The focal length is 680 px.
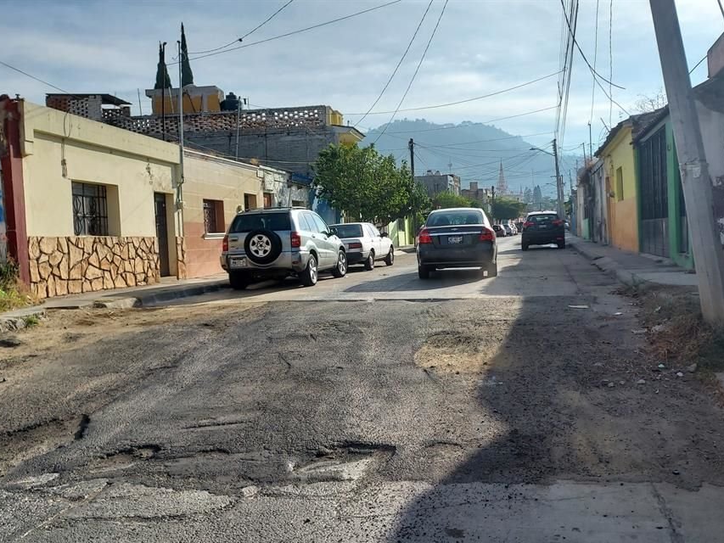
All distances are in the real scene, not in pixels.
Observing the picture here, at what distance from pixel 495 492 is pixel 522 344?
11.6ft

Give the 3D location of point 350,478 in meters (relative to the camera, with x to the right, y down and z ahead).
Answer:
(-0.07, 1.16, 3.78)

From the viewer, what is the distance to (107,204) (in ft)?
49.4

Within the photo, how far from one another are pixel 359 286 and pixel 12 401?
331 inches

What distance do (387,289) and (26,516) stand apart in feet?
30.3

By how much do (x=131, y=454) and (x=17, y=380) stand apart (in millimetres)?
2706

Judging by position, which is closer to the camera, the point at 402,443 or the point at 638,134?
the point at 402,443

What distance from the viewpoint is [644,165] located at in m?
19.0

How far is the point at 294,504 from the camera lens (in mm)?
3460

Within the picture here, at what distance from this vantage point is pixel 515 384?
551 cm

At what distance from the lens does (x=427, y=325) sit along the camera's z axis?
8.06 metres

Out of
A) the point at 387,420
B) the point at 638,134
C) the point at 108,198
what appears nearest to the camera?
the point at 387,420

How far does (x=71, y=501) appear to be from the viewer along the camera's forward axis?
3.59 meters

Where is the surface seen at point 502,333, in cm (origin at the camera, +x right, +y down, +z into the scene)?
(154, 68, 742)

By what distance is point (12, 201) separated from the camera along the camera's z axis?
1179 centimetres

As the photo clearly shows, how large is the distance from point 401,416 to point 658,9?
4.37m

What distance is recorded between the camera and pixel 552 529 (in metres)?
3.10

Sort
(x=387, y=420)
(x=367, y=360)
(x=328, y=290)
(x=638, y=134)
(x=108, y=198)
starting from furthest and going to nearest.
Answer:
(x=638, y=134) → (x=108, y=198) → (x=328, y=290) → (x=367, y=360) → (x=387, y=420)

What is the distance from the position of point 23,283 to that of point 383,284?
6614 mm

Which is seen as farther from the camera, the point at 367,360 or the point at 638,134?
the point at 638,134

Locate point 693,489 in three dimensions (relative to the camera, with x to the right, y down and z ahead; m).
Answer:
(1.69, 1.12, 3.48)

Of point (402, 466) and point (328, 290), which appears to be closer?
point (402, 466)

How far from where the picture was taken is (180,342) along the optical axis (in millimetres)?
7681
